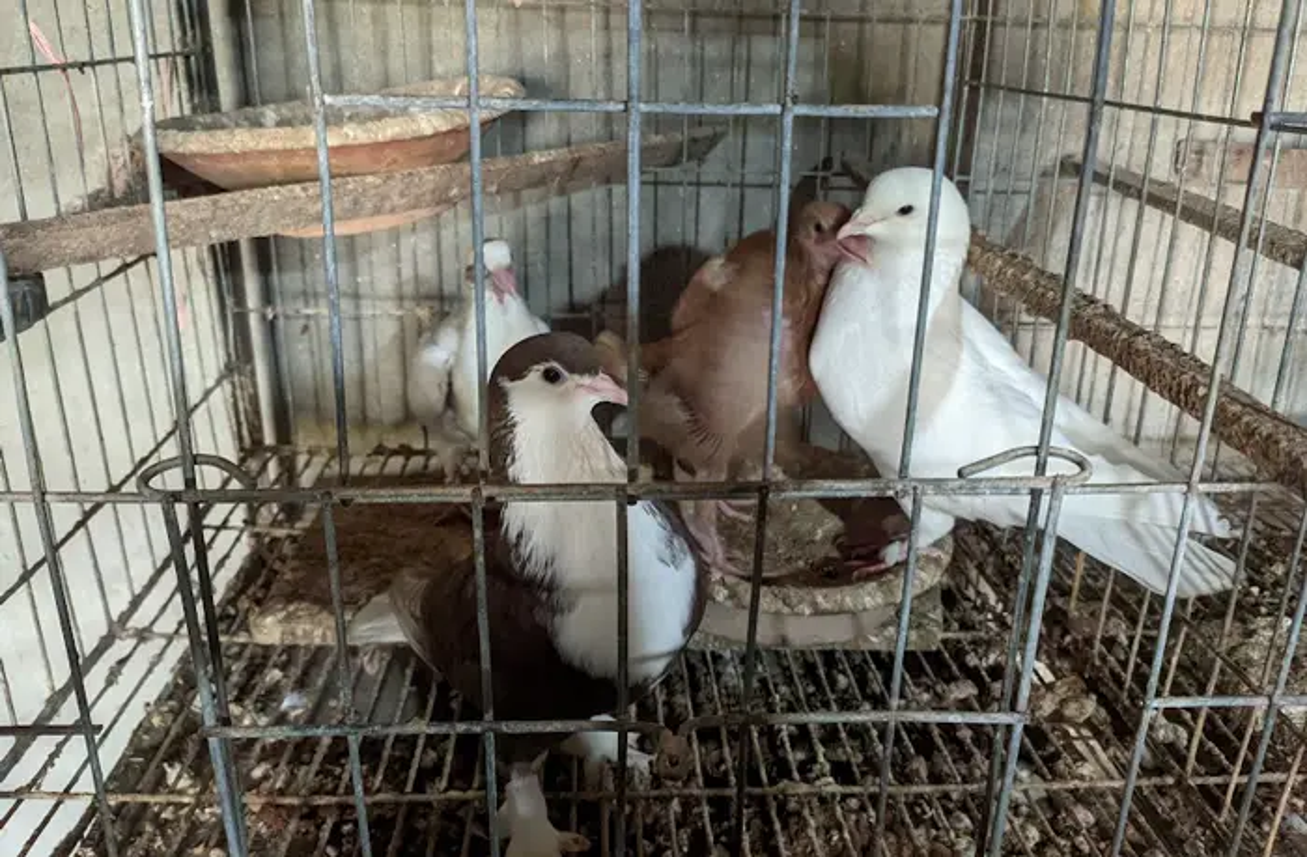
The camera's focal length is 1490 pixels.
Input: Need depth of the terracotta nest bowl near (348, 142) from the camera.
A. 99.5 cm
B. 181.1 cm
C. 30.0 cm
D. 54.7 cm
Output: A.
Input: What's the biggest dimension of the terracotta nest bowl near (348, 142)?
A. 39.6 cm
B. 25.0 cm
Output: B.
